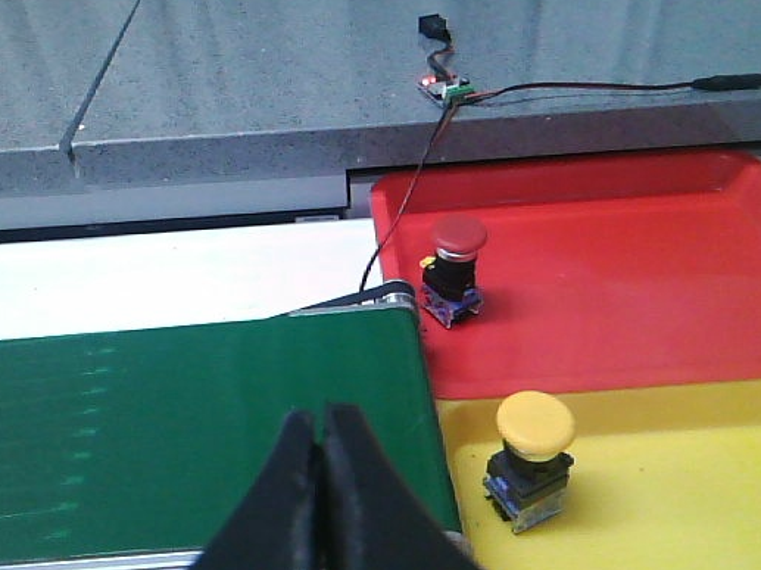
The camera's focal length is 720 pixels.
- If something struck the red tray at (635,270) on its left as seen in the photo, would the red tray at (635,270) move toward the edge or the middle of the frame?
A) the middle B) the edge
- B) the edge
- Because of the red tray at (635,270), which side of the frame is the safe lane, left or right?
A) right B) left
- B) left
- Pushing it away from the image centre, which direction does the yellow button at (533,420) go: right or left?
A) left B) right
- B) right
